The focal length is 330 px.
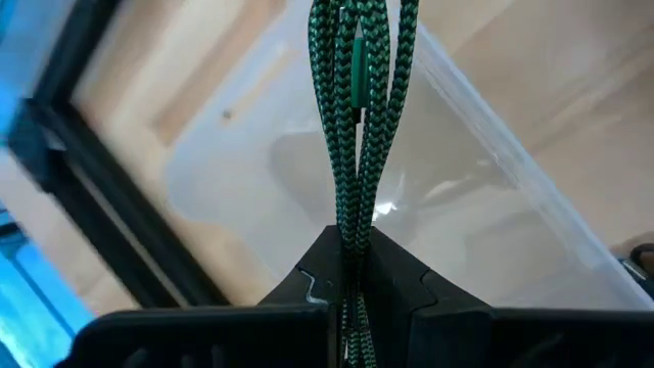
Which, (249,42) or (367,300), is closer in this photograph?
(367,300)

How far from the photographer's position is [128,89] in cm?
26.4

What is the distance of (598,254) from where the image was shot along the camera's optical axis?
0.18m

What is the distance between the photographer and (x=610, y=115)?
0.16 metres

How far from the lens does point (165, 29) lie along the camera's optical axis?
237mm

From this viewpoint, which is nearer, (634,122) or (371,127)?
(371,127)

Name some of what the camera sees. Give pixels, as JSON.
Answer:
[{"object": "green cord", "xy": [352, 122]}, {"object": "clear bin", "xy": [306, 194]}]

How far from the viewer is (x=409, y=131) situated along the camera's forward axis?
0.645ft

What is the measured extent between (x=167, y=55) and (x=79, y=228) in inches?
7.78

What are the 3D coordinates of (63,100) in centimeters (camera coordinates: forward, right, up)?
(28.0, -22.7, 7.4)

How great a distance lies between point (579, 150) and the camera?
0.17 metres

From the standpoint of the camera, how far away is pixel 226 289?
284 mm

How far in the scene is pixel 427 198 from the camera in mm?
204

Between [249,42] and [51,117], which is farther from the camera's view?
[51,117]

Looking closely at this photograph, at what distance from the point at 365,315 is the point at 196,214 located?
220mm

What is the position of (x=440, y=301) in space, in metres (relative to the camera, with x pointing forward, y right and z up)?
(0.061, 0.021, -0.021)

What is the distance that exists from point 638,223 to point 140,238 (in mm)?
347

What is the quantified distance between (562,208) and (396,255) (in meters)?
0.15
